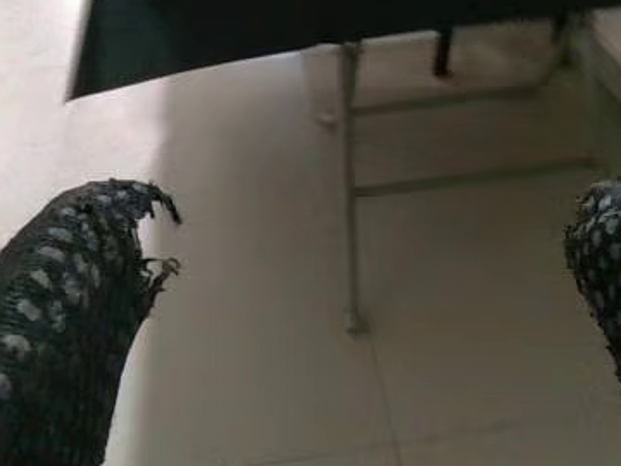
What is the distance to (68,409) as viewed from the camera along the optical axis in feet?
0.227

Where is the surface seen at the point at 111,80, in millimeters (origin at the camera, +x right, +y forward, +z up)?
(-127, 435, 97)

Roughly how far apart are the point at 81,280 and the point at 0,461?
0.071ft

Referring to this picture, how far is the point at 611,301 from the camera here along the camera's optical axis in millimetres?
88

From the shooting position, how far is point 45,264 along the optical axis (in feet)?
0.242

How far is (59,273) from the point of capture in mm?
74

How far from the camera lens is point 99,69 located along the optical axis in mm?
431

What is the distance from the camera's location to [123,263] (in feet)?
0.286

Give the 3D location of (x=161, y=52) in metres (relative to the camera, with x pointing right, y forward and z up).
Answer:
(-0.095, 0.431, 0.114)

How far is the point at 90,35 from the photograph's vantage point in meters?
0.422

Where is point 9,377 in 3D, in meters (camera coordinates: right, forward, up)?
(-0.026, 0.062, -0.012)

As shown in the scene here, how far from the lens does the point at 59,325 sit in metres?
0.070

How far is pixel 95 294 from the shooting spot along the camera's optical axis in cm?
7.8
